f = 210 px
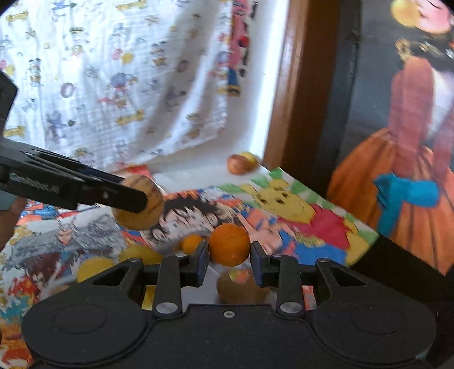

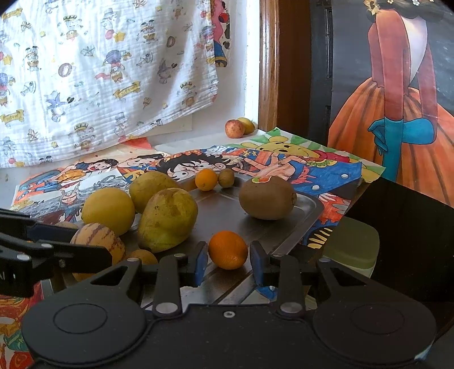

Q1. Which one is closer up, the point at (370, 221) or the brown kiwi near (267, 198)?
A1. brown kiwi near (267, 198)

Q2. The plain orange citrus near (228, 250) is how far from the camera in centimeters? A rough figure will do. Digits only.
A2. 14

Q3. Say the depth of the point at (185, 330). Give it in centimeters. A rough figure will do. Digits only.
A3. 5

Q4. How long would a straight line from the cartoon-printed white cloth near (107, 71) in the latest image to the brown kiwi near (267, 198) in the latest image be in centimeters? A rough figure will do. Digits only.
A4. 45

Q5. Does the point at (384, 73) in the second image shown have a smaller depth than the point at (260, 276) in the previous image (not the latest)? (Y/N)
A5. N

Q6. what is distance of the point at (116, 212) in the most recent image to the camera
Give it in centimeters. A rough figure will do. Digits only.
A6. 19

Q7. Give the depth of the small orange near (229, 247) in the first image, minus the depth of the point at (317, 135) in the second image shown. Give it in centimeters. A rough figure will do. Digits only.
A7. -63

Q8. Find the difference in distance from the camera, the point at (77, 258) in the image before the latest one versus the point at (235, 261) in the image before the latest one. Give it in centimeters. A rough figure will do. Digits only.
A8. 10

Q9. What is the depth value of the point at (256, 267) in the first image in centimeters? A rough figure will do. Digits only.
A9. 11

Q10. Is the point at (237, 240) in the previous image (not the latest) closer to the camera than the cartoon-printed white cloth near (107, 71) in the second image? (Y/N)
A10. Y

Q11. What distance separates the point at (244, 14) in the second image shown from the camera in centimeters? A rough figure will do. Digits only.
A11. 54

